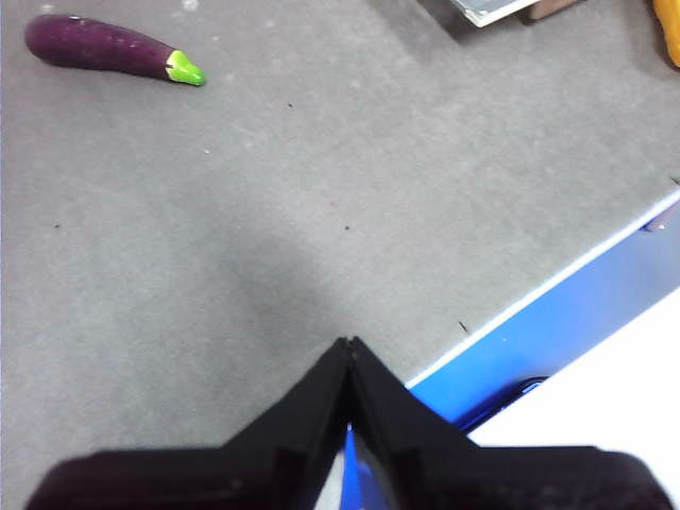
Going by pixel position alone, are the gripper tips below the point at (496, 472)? No.
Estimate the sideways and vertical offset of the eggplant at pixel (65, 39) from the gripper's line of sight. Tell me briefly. Adjust 24.8 centimeters to the left and 10.0 centimeters up.
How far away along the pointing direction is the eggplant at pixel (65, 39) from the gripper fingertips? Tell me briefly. About 35.7 centimeters along the axis.
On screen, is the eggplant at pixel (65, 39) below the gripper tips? No.
